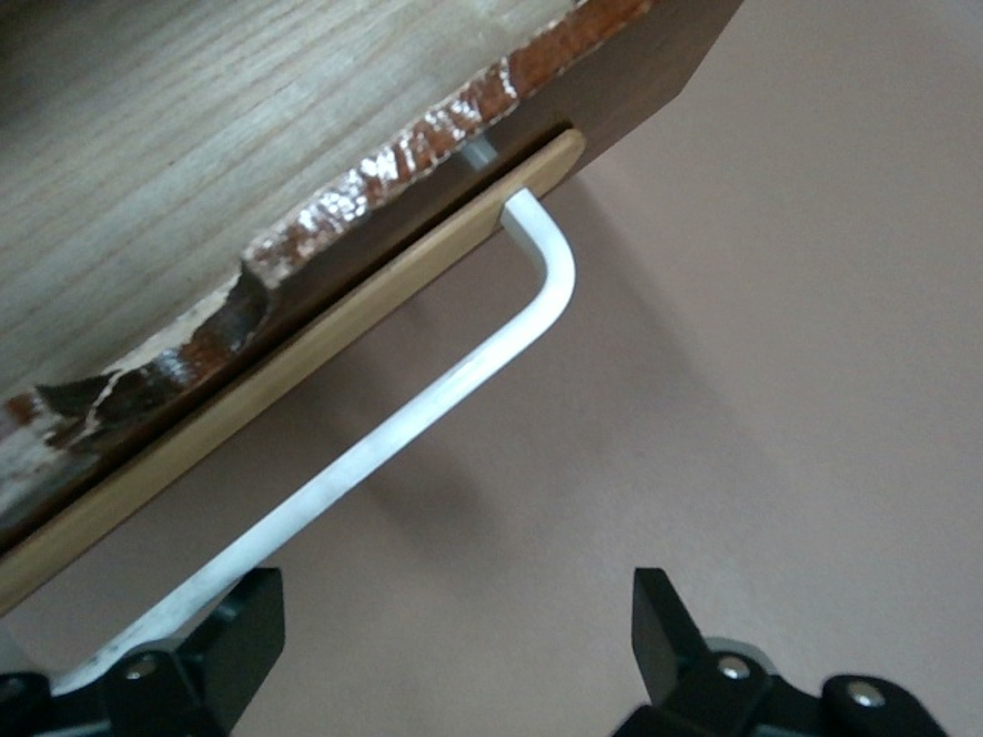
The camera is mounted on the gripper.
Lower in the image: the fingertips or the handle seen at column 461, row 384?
The fingertips.
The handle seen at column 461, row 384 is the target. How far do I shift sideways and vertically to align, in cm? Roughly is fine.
0 cm right / 6 cm up.
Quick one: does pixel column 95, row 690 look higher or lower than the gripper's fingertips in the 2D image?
Lower.
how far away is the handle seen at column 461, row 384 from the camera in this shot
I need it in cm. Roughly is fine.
14 cm.
